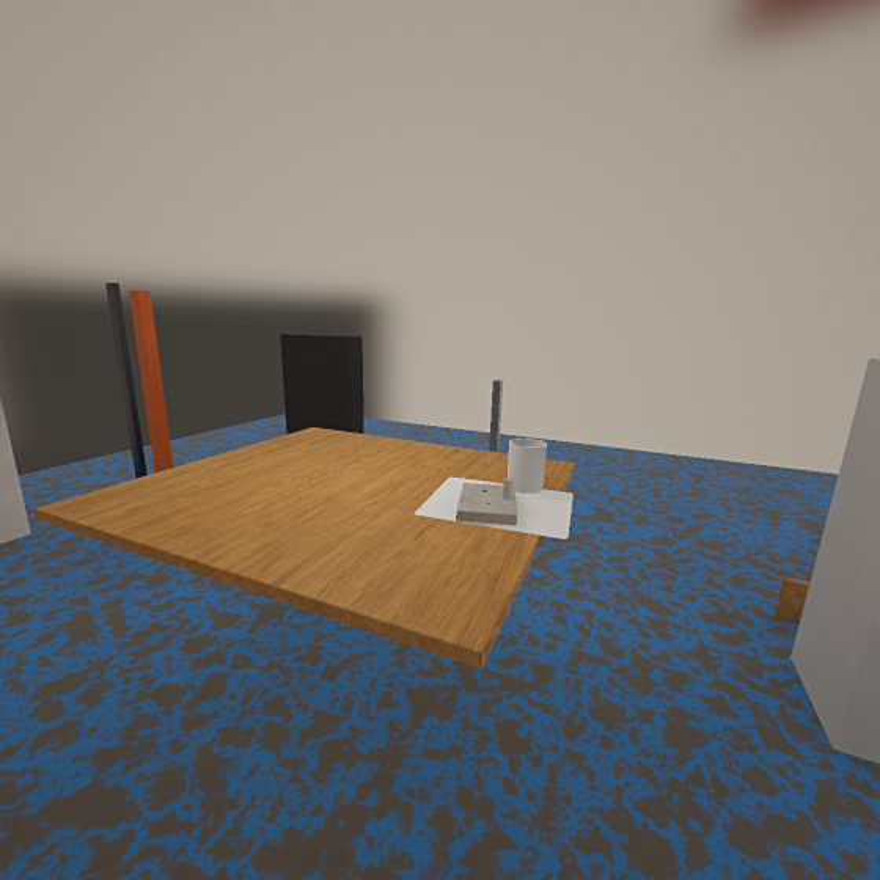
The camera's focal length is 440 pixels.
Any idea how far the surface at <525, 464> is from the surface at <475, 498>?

roughly 19.0 centimetres

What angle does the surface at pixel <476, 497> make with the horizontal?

roughly 0 deg

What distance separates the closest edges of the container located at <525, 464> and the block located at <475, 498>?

roughly 2.4 centimetres

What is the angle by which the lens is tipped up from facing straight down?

roughly 76 deg

